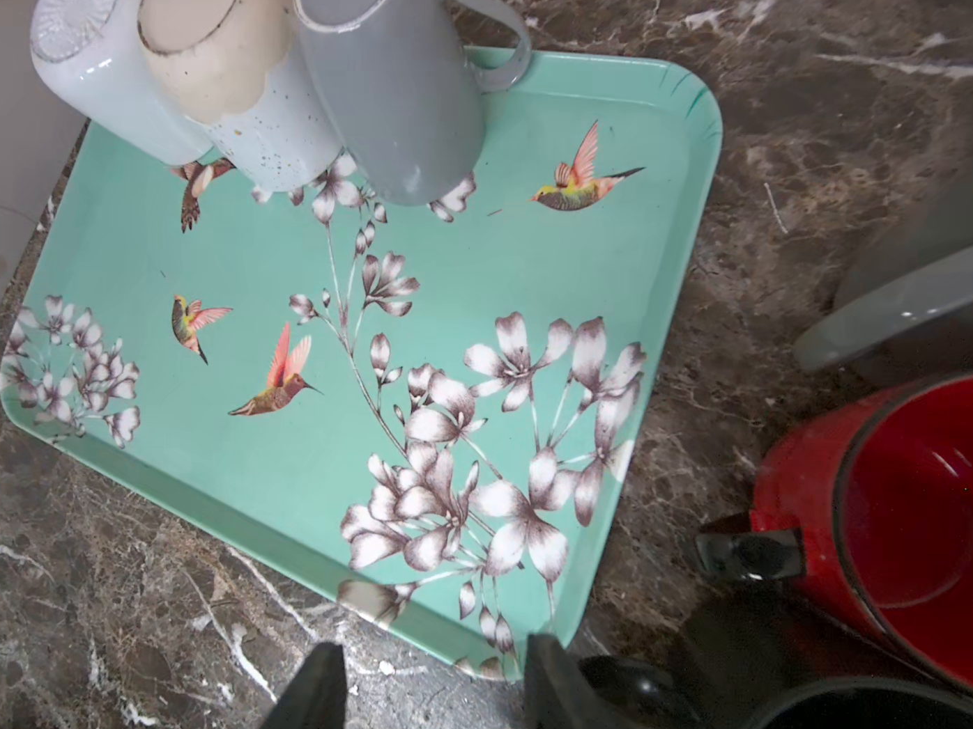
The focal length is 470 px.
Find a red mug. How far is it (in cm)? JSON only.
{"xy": [921, 511], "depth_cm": 19.0}
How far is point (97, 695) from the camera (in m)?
0.312
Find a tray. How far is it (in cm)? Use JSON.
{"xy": [392, 484], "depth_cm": 26.7}
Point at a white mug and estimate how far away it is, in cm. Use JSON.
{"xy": [215, 29], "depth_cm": 22.9}
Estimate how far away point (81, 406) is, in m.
0.350
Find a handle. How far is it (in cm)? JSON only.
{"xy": [843, 340], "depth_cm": 14.8}
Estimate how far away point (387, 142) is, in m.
0.241
